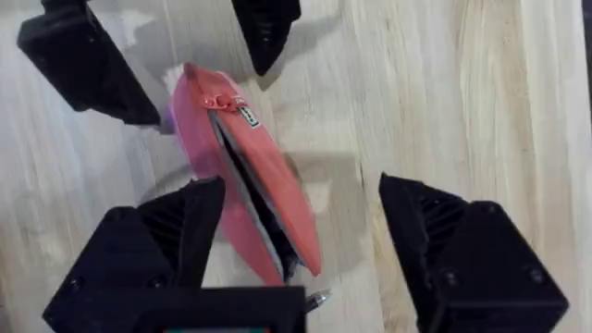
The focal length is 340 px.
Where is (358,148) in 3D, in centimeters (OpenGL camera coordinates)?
(6.8, 1.6, -39.3)

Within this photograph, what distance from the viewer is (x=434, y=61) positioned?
1.314 feet

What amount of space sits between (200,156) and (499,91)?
36.3cm

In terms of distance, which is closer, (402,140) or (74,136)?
(74,136)

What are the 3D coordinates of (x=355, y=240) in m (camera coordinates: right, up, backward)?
(0.066, -0.092, -0.400)

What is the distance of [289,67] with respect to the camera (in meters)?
0.38

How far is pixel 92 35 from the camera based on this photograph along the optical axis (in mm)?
207

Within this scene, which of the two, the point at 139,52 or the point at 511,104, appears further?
the point at 511,104

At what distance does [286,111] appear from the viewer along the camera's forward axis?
378mm

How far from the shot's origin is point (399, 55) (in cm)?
39.3

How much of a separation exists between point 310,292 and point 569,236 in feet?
1.15

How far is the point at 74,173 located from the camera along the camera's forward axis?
0.35 metres

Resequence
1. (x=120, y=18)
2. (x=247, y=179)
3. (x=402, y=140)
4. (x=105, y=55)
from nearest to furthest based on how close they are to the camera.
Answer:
1. (x=105, y=55)
2. (x=247, y=179)
3. (x=120, y=18)
4. (x=402, y=140)

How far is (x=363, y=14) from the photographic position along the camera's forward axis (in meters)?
0.38

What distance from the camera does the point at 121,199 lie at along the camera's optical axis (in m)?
0.36

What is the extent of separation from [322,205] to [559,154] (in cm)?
31.7

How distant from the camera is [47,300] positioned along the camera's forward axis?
0.35 m

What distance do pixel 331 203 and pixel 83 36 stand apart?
0.28 metres

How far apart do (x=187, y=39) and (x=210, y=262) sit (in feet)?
0.80

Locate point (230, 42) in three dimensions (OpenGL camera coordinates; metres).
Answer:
(-0.075, 0.129, -0.364)

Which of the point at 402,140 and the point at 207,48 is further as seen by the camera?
the point at 402,140

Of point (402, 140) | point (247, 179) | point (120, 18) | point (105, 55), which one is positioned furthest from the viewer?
point (402, 140)

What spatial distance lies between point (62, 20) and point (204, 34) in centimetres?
17.7
